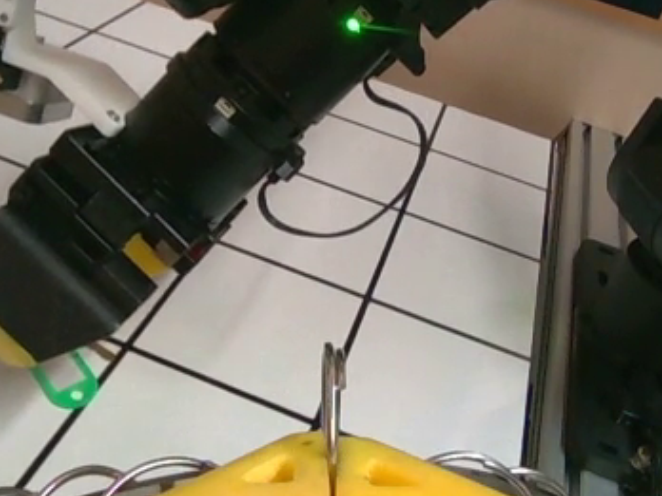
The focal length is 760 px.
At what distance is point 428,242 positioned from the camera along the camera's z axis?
0.498 metres

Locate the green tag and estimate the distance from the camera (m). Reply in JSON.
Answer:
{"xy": [59, 384], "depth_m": 0.342}

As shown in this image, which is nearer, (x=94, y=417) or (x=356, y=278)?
(x=94, y=417)

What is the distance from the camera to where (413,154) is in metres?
0.587

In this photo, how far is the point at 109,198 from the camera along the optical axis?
0.259 meters

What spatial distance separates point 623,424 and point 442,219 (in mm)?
185

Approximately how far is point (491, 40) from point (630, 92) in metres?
0.135

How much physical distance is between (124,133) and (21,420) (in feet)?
0.460

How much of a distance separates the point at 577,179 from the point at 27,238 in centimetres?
47.0

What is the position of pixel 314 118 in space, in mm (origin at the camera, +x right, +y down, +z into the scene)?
(-6, -48, 278)

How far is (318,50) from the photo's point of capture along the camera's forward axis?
0.256 metres

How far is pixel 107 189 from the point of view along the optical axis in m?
0.259

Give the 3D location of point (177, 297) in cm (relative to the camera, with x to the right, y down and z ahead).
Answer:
(-8.2, 2.6, 40.4)

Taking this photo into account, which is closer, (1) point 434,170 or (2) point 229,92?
(2) point 229,92

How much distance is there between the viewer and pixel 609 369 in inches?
16.57

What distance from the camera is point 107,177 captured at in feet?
0.849

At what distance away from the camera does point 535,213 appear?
55.8 centimetres

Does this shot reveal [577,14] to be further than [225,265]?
Yes
